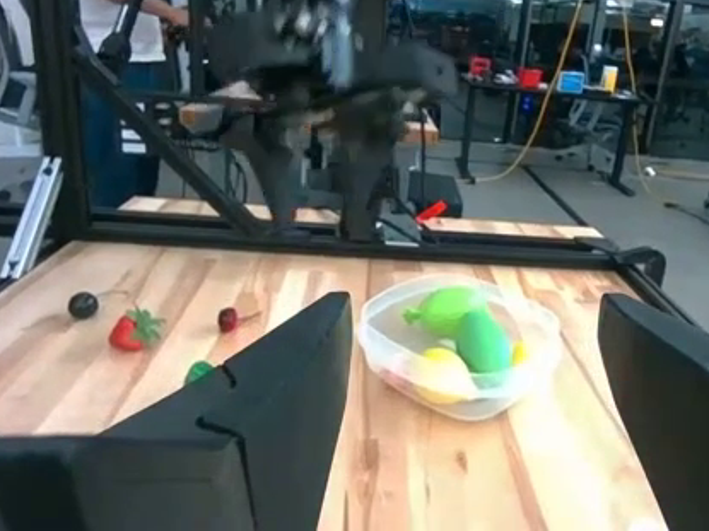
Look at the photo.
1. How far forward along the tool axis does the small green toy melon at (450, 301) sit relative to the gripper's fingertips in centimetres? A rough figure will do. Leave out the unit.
38
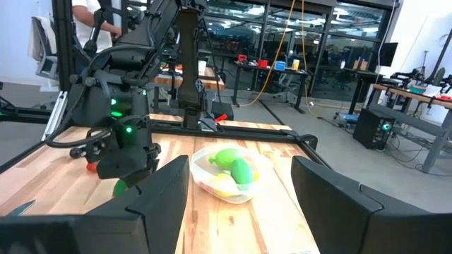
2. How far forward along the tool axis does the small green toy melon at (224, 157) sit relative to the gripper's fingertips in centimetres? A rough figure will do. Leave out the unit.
38
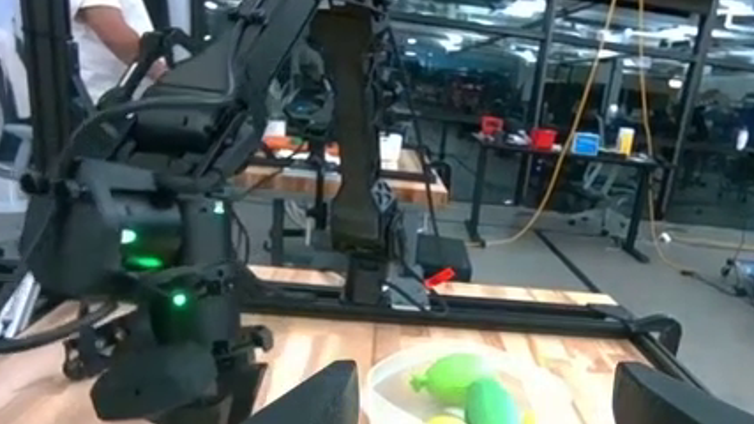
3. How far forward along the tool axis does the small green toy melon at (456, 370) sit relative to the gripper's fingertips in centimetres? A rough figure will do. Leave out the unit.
38
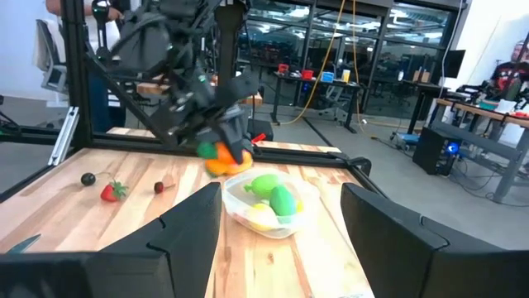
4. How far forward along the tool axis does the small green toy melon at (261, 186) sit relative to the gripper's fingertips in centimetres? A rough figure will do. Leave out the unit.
37
